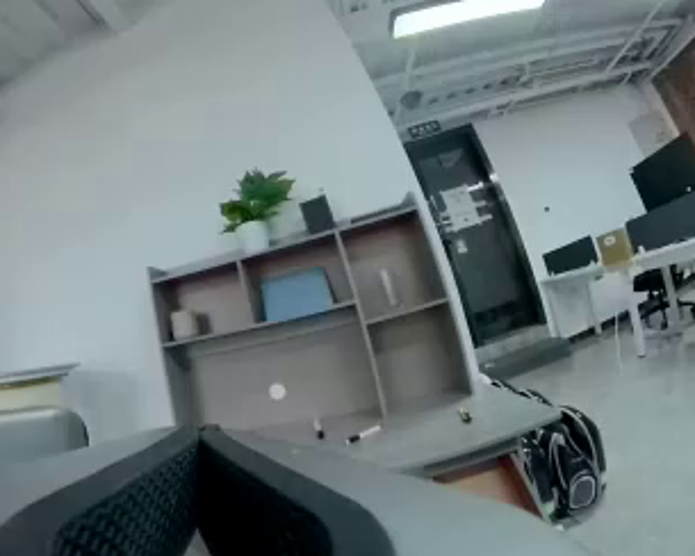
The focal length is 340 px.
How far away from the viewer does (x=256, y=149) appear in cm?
117.6

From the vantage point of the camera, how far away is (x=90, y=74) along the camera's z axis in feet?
3.911

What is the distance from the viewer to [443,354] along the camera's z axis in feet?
3.709

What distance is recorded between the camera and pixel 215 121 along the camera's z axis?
3.878 feet

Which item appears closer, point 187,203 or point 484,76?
point 187,203

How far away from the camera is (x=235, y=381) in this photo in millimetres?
1085

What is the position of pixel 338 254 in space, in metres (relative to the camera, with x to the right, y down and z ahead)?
(-0.027, -0.077, 1.148)

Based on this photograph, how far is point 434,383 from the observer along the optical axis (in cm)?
112.1

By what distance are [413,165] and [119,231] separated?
3481 millimetres

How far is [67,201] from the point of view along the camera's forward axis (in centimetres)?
111.1

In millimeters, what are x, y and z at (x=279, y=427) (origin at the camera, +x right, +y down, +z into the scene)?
(-191, 477, 1057)

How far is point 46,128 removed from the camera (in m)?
1.145

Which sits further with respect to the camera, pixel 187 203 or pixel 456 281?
pixel 456 281

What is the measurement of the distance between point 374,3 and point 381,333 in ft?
7.255

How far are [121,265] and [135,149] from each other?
502mm

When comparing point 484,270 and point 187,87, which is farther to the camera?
point 484,270

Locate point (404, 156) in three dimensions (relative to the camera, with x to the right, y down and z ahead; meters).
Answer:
(0.211, -0.411, 1.205)

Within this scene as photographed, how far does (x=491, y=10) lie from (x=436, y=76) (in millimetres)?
1045

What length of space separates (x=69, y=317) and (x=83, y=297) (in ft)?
0.367

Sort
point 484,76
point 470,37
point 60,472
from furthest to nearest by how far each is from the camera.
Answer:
point 484,76
point 470,37
point 60,472

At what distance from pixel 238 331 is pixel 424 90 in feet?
11.017

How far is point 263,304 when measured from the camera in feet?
3.599

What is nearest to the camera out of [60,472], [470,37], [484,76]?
[60,472]
